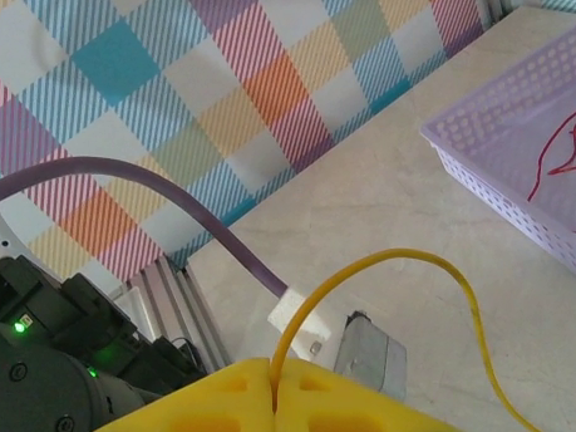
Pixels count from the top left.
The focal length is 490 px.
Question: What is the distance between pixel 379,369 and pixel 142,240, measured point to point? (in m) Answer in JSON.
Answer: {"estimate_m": 0.676}

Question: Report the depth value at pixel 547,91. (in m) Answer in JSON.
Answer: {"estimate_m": 0.636}

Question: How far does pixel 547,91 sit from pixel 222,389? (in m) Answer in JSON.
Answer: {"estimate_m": 0.680}

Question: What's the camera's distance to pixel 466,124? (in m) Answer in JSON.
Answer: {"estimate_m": 0.623}

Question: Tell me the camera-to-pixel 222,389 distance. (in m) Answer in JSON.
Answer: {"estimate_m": 0.079}

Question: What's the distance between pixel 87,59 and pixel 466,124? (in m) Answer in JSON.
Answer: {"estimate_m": 0.500}

